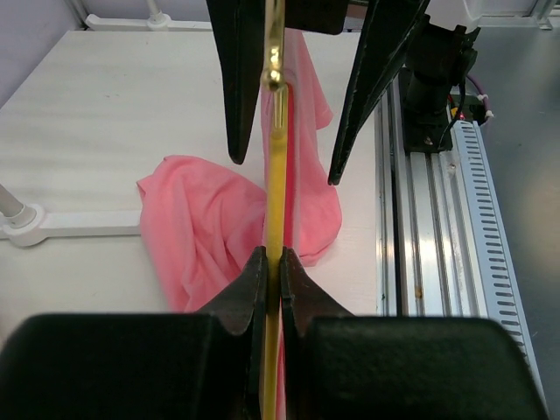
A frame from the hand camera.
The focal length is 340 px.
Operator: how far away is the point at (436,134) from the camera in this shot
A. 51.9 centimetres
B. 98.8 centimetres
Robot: A. 51.9 centimetres
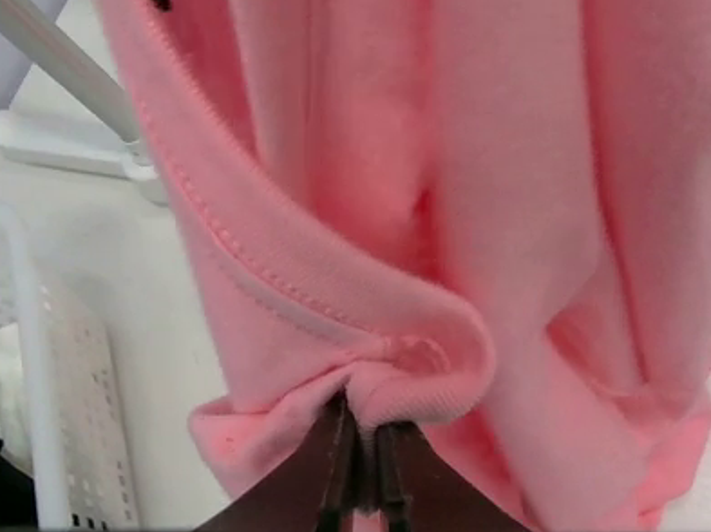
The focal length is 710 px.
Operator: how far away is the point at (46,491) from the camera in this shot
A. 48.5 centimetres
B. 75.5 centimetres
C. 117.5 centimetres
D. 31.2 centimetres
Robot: D. 31.2 centimetres
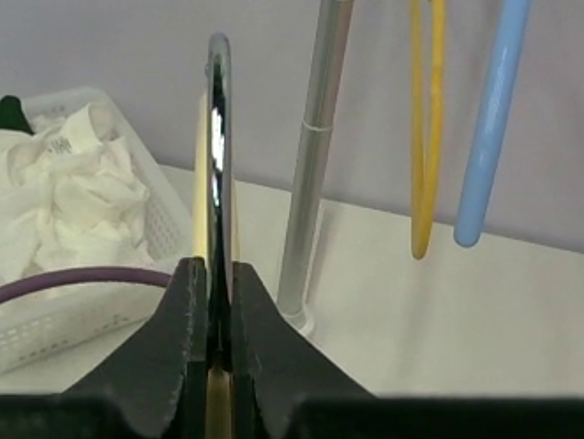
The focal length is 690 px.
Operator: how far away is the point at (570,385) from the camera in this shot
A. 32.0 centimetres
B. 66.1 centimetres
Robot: B. 66.1 centimetres
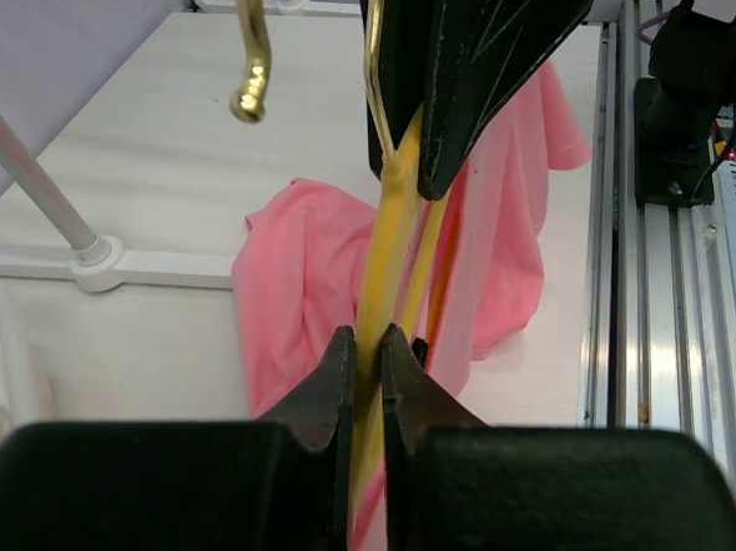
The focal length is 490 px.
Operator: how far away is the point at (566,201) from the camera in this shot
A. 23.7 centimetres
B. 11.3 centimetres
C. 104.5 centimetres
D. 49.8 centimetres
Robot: D. 49.8 centimetres
